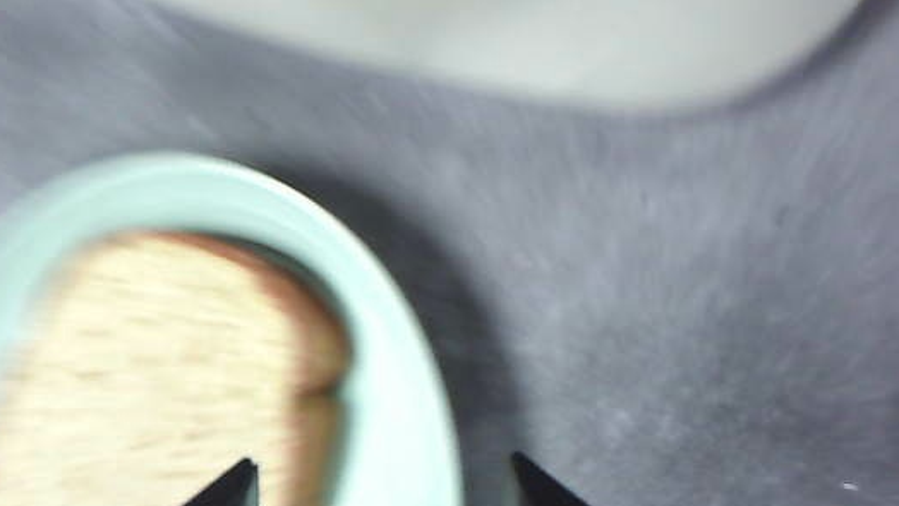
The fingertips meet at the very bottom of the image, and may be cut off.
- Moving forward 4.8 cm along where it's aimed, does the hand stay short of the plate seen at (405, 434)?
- yes
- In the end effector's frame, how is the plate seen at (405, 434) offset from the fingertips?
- 0.7 cm right, 3.5 cm down, 7.2 cm forward
